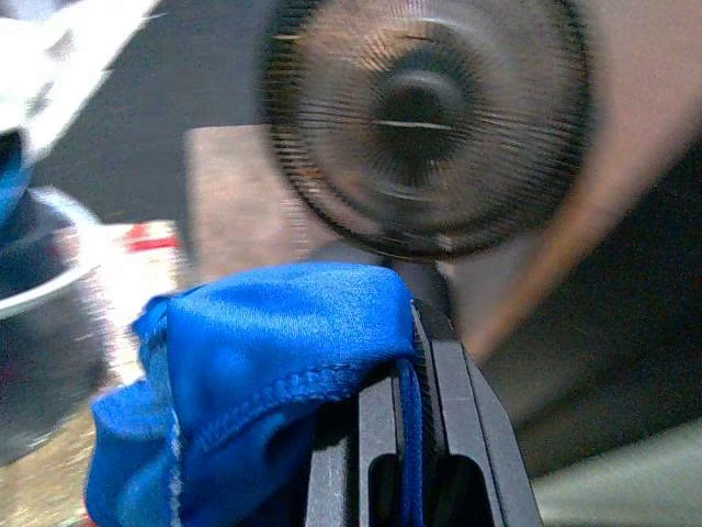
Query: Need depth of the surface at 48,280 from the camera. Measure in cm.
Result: 37.3 centimeters
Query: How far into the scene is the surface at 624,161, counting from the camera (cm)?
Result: 40.6 centimeters
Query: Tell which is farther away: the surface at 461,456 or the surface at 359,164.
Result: the surface at 359,164
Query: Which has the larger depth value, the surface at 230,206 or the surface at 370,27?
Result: the surface at 230,206
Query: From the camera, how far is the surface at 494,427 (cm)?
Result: 7.0 centimeters
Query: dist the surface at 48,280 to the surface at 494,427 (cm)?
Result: 41.2 centimeters
